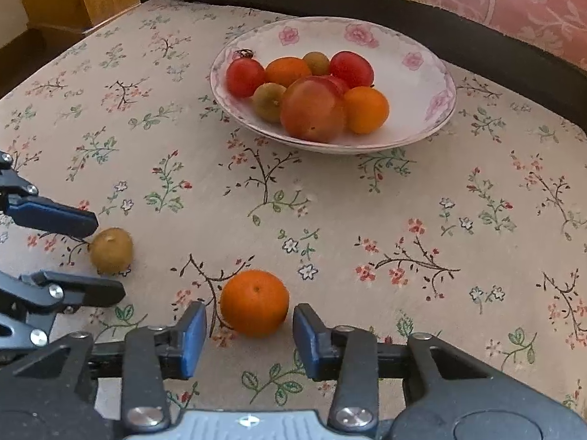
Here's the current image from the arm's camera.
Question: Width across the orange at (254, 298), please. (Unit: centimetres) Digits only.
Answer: 2.8

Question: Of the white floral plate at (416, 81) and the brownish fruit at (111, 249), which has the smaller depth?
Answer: brownish fruit

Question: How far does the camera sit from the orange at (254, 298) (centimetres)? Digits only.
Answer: 13.9

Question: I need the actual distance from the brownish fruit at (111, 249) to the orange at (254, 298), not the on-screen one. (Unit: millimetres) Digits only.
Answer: 88

